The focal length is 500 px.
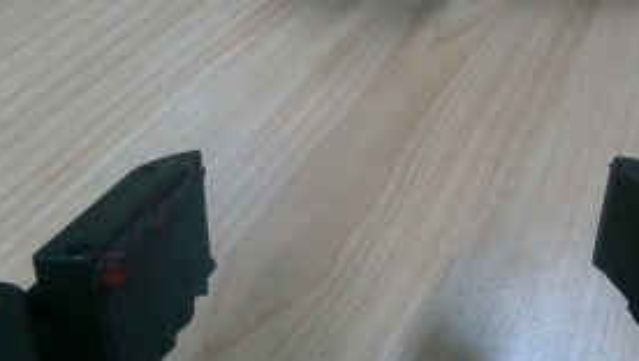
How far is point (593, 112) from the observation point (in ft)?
0.555

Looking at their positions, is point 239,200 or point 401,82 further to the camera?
point 401,82

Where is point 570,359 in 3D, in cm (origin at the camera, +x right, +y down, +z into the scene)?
(6.1, 4.4, 11.8)

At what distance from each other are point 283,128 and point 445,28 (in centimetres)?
8.0

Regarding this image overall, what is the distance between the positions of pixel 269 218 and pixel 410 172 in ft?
0.143

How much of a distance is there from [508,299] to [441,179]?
0.039 m

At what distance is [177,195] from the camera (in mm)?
82

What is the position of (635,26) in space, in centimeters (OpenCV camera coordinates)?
(13.5, -6.6, 20.2)

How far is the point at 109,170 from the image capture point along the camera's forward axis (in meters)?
0.136

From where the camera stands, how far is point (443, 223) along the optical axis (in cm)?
13.7

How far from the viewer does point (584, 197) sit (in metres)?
0.147

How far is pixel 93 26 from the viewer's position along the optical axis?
0.542 feet

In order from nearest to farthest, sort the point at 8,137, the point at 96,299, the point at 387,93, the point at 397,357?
1. the point at 96,299
2. the point at 397,357
3. the point at 8,137
4. the point at 387,93

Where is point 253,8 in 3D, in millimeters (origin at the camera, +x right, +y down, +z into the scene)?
(-23, -61, 179)

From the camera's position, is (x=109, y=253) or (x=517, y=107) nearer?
(x=109, y=253)

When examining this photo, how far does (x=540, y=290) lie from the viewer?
0.420 ft

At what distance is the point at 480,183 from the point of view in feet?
0.479

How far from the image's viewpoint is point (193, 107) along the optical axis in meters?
0.151

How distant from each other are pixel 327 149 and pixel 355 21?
0.198 ft

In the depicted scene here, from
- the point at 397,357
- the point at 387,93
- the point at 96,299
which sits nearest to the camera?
the point at 96,299

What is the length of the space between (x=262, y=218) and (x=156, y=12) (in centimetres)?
8.8
